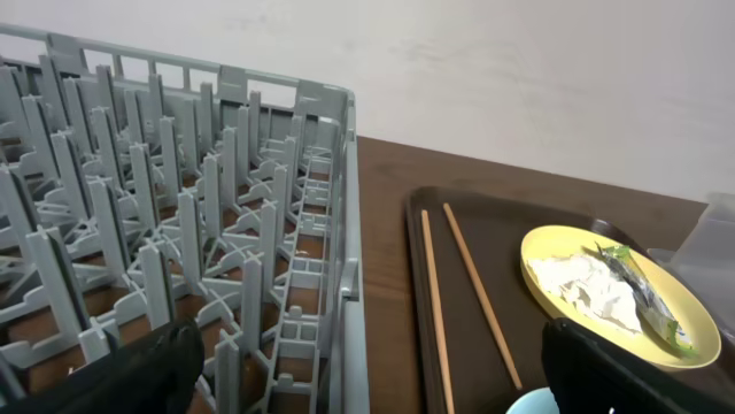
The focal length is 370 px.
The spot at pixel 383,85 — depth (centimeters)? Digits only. 55.9
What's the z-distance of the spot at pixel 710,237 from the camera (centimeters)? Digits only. 40.4
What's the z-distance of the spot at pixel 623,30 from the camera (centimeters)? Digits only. 51.5
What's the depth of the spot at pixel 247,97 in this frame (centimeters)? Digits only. 45.8
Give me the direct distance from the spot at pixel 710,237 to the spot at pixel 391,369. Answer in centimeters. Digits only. 39.2
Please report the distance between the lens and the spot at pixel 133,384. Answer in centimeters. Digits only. 7.2
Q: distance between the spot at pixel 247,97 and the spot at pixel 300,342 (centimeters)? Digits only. 32.3
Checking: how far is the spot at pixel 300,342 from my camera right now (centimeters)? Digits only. 25.4
